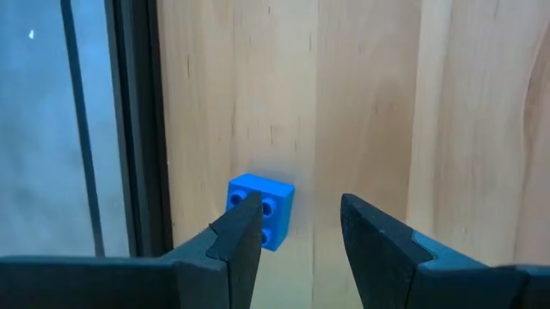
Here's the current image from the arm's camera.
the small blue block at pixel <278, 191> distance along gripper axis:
3 centimeters
